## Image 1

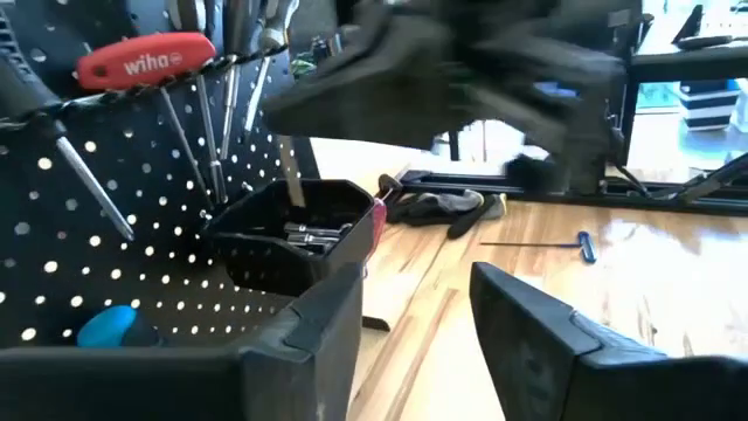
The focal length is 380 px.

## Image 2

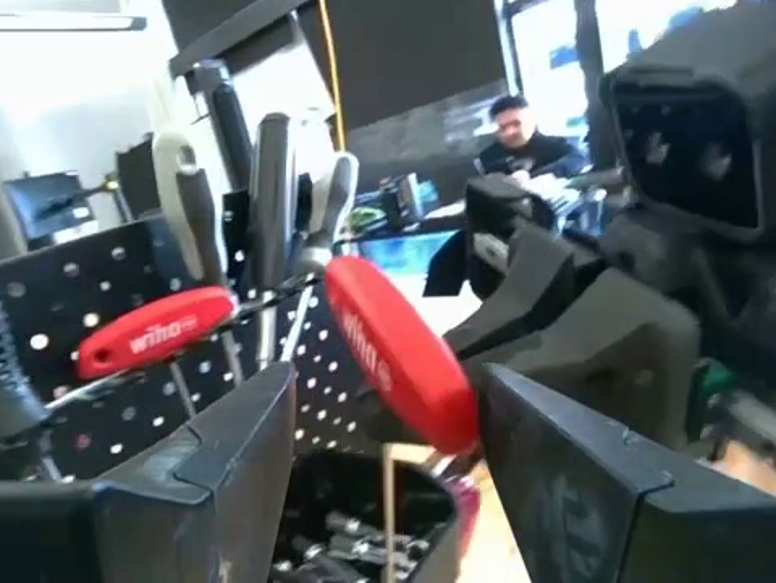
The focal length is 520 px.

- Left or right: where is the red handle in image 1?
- left
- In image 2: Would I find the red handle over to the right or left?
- left
